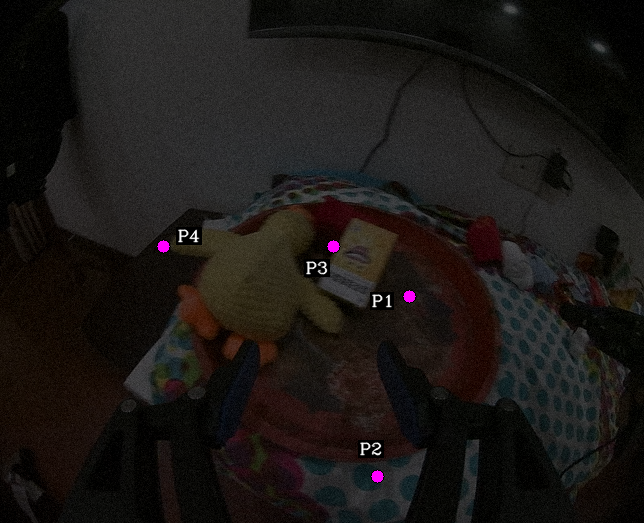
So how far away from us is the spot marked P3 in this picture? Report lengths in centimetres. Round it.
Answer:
around 33 centimeters
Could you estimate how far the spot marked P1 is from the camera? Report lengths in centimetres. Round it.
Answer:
around 28 centimeters
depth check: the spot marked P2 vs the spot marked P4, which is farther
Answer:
the spot marked P4
